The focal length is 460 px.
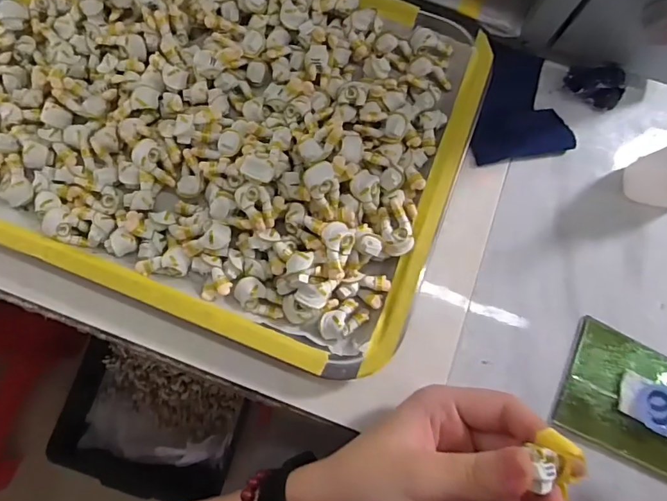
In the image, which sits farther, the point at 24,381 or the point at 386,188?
the point at 24,381

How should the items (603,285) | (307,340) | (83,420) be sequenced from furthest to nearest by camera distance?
(83,420), (603,285), (307,340)

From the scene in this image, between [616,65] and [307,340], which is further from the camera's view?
[616,65]

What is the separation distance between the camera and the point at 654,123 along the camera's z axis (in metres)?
0.334

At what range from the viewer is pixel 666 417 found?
0.286m

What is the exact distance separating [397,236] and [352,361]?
0.254 feet

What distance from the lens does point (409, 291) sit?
282 mm

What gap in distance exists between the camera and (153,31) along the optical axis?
0.304 meters

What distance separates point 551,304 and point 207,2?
1.010ft

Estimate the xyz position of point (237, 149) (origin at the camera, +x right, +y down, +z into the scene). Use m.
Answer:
(-0.060, -0.063, 0.282)

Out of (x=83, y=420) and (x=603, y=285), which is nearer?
(x=603, y=285)

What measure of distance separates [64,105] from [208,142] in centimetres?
10.2

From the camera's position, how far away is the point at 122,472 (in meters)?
0.892

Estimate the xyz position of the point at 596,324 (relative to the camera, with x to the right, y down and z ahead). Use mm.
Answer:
(162, 45, 300)

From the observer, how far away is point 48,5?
1.016 feet

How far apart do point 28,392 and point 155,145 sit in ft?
3.084

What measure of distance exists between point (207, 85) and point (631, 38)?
27.7 centimetres

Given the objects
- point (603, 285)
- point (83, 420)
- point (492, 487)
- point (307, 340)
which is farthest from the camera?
point (83, 420)

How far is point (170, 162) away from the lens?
0.967 ft

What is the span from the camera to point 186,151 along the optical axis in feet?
0.953

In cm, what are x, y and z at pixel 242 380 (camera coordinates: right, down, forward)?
(-5.7, 7.9, 29.1)

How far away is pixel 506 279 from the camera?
1.005ft

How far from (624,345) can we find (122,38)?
382mm
